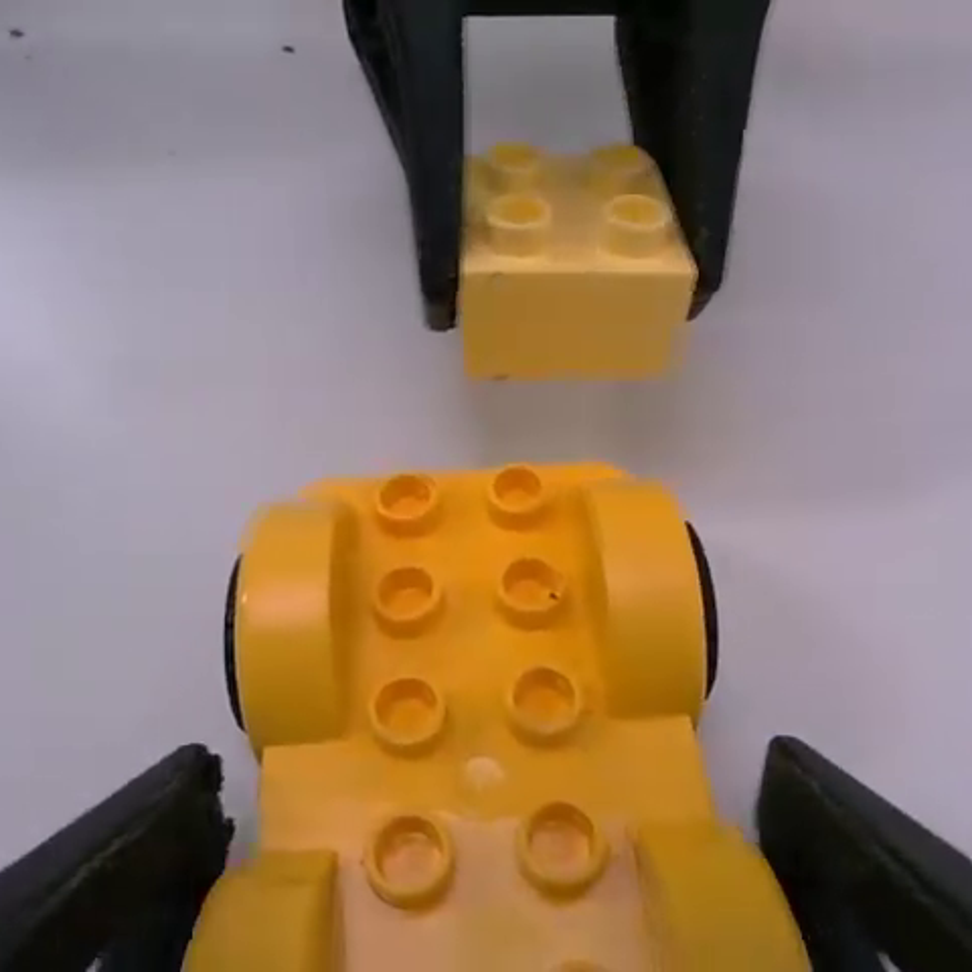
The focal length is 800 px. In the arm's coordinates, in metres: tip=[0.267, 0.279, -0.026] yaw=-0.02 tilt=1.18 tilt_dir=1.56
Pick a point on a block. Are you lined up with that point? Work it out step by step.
Block: at (576, 304)
Spot straight below the gripper: (492, 786)
Gap right in the picture ≈ 0.012 m
Gap up in the picture ≈ 0.055 m
Picture right, in the arm's axes = (cos(yaw), sin(yaw)) = (cos(-0.02), sin(-0.02)) = (1.000, -0.020)
Picture up, in the arm's axes = (-sin(yaw), cos(yaw)) = (0.020, 1.000)
Move = gap right × picture right + gap up × picture up = 0.012 × (1.000, -0.020) + 0.055 × (0.020, 1.000) = (0.013, 0.055) m
Goal = tip + move = (0.267, 0.279) + (0.013, 0.055) = (0.280, 0.334) m
Distance to move = √(0.013² + 0.055²) = 0.057 m
Lined up (within 0.02 m)? 0.057 ≥ 0.02, so no
